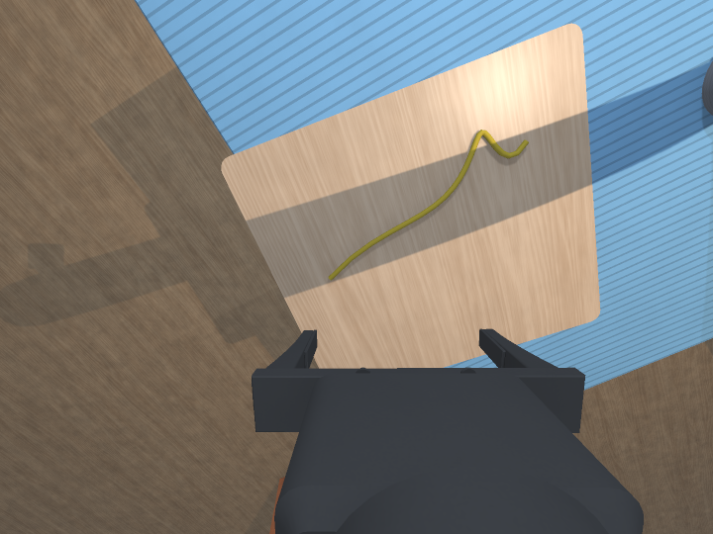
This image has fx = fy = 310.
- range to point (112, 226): 1221 mm
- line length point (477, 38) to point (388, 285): 303 mm
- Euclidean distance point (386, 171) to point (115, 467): 2242 mm
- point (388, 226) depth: 405 mm
